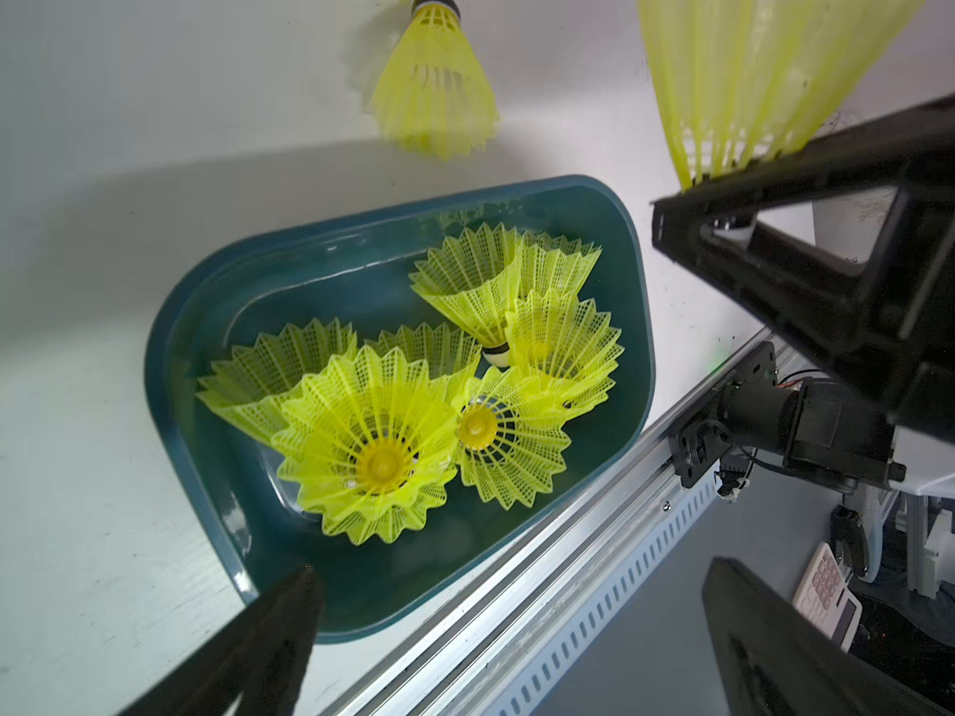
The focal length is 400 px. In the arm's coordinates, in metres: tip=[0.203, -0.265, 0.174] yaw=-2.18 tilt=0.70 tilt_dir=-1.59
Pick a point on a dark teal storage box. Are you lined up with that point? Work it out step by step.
Dark teal storage box: pixel (327, 269)
Where the gripper would land if lowered straight down: (387, 453)
Error right in the image: about -0.012 m
Error up in the image: about 0.080 m
Image right, in the arm's axes = (cos(yaw), sin(yaw)) = (cos(-2.18), sin(-2.18)) = (-0.572, -0.820)
Image up, in the arm's axes = (-sin(yaw), cos(yaw)) = (0.820, -0.572)
Move = error right * image right + error up * image up = -0.012 * (-0.572, -0.820) + 0.080 * (0.820, -0.572) = (0.072, -0.036) m
Goal = tip + move = (0.203, -0.265) + (0.072, -0.036) = (0.275, -0.301) m
Distance to move = sqrt(0.072^2 + (-0.036)^2) = 0.080 m
Lined up (within 0.02 m)? 0.080 >= 0.02, so no
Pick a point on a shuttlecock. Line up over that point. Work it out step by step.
Shuttlecock: pixel (252, 381)
Where the gripper would land if lowered straight down: (387, 453)
Error right in the image: about -0.048 m
Error up in the image: about 0.029 m
Image right, in the arm's axes = (cos(yaw), sin(yaw)) = (cos(-2.18), sin(-2.18)) = (-0.572, -0.820)
Image up, in the arm's axes = (-sin(yaw), cos(yaw)) = (0.820, -0.572)
Move = error right * image right + error up * image up = -0.048 * (-0.572, -0.820) + 0.029 * (0.820, -0.572) = (0.051, 0.023) m
Goal = tip + move = (0.203, -0.265) + (0.051, 0.023) = (0.254, -0.242) m
Distance to move = sqrt(0.051^2 + 0.023^2) = 0.056 m
Already lined up (within 0.02 m)? 0.056 >= 0.02, so no
